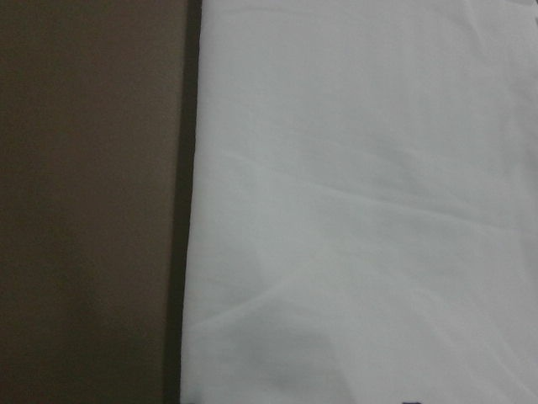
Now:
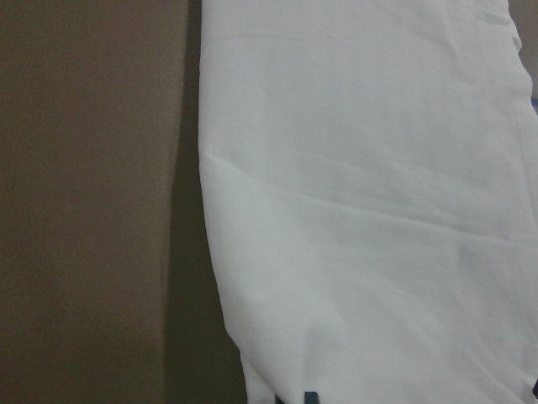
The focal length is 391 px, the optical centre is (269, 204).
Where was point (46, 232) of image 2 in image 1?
[30, 226]
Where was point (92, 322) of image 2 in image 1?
[81, 326]
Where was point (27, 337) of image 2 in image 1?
[8, 343]
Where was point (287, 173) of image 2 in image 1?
[297, 161]
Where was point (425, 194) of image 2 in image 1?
[444, 184]
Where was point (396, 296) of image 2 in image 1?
[413, 294]
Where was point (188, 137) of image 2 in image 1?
[188, 121]
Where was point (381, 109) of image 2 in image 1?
[397, 93]
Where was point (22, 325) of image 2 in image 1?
[2, 329]
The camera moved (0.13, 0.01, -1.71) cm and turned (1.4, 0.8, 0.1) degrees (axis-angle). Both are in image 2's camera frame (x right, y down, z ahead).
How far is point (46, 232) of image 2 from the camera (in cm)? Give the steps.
In image 1: (30, 226)
Lens distortion: small
With the camera's turn undone = (30, 226) rotated by (-1.4, -0.8, -0.1) degrees = (22, 236)
Parallax in x = 22 - 46 = -24 px
Pixels from centre = 22 - 269 = -247 px
Depth = (focal length * move right - pixels from centre * move ahead) / parallax = (391 * 0.13 - (-247) * (-1.71)) / (-24) = (50.83 - 422.37) / (-24) = -371.54 / (-24) = 15.5 cm
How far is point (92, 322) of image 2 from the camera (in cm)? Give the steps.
In image 1: (81, 326)
Lens distortion: small
With the camera's turn undone = (81, 326) rotated by (-1.4, -0.8, -0.1) degrees = (73, 338)
Parallax in x = 73 - 92 = -19 px
Pixels from centre = 73 - 269 = -196 px
Depth = (focal length * move right - pixels from centre * move ahead) / parallax = (391 * 0.13 - (-196) * (-1.71)) / (-19) = (50.83 - 335.16) / (-19) = -284.33 / (-19) = 15.0 cm
